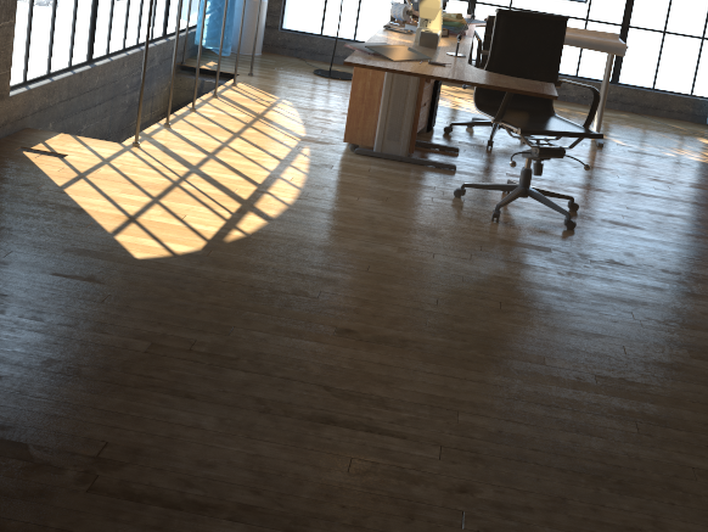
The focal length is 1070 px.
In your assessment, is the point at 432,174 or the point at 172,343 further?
the point at 432,174

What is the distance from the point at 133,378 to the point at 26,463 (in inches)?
21.2

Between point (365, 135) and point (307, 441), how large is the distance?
11.5ft

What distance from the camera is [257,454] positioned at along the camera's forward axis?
2891 millimetres

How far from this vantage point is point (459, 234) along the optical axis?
198 inches

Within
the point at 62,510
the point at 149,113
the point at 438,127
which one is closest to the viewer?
the point at 62,510

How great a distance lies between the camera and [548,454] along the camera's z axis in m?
3.11

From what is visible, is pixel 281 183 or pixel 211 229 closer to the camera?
pixel 211 229

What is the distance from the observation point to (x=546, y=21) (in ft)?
18.1

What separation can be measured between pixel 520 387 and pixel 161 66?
5217 millimetres

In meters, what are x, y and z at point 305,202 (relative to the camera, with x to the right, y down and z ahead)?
(-0.23, -0.30, 5.16)

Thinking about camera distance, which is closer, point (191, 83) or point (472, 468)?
point (472, 468)

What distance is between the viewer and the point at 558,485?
2961mm

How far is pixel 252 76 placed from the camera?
8.29m

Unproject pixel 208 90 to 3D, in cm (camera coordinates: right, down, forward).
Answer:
(-113, -136, 830)

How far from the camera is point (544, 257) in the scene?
4.87 metres

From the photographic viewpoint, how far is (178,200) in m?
4.90

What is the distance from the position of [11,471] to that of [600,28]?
17992 mm

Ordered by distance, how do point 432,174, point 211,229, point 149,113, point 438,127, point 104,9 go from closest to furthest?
1. point 211,229
2. point 432,174
3. point 438,127
4. point 149,113
5. point 104,9

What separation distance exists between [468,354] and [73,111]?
359cm

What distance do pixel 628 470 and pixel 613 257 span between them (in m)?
2.08

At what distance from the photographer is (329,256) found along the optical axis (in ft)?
14.7

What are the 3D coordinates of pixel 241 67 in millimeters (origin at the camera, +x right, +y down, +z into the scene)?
(-914, -1599, 8594)
